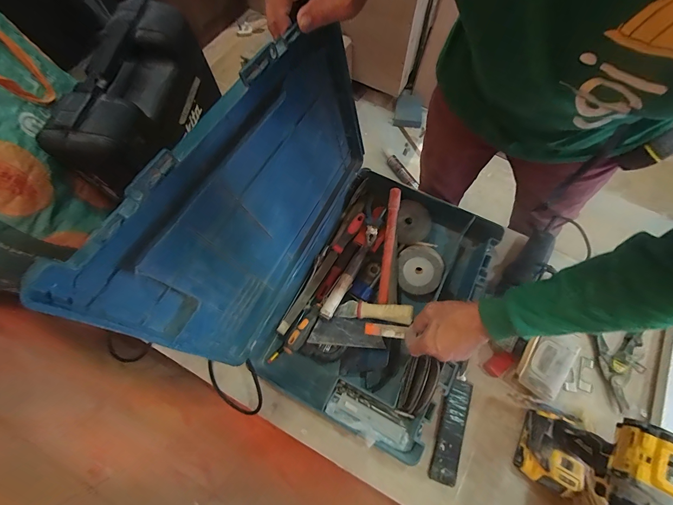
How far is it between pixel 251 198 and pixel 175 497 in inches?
15.25

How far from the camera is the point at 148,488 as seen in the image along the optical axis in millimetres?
360

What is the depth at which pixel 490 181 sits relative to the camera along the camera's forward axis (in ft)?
4.418

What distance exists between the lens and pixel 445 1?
4.013 feet

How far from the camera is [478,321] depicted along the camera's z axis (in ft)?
1.375

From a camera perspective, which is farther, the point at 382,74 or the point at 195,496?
the point at 382,74

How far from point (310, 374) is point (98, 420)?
339 mm

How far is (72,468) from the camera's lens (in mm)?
332

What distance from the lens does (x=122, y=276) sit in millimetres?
348

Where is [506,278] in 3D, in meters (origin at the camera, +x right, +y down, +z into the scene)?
(0.359, 0.055, 0.645)

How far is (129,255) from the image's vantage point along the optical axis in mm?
341

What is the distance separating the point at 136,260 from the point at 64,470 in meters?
0.229

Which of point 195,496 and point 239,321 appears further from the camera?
point 239,321

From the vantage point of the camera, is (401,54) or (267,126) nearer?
(267,126)

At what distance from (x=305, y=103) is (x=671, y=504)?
66.8cm

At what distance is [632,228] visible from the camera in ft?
4.319

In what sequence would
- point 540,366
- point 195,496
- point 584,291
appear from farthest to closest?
point 540,366 → point 195,496 → point 584,291

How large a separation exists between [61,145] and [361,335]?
561 millimetres

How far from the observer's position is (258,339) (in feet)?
1.836

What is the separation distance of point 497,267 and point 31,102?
89.7 cm

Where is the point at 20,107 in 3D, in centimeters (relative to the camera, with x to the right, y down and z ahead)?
(-48.3, -22.1, 47.6)

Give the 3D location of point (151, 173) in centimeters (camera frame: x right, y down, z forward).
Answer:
(-18.0, -7.7, 30.0)

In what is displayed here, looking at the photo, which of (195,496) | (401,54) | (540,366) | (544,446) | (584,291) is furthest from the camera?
(401,54)
